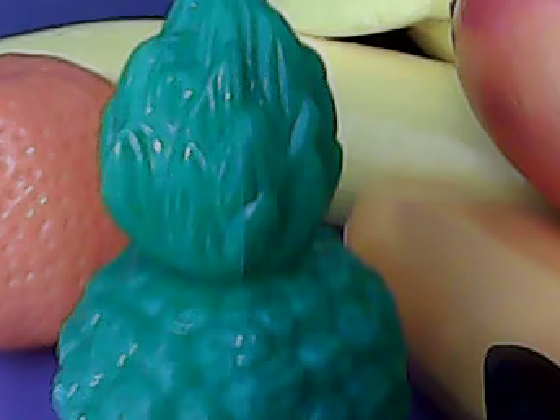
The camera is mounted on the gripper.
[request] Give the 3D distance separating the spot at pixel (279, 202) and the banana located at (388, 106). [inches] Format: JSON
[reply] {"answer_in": 3.2}
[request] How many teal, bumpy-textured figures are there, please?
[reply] There is one teal figure.
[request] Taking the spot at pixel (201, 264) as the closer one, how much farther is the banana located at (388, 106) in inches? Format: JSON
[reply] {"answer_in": 3.0}
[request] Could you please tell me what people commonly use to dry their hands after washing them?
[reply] A towel
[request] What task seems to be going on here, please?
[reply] Possibly picking up or sorting small objects
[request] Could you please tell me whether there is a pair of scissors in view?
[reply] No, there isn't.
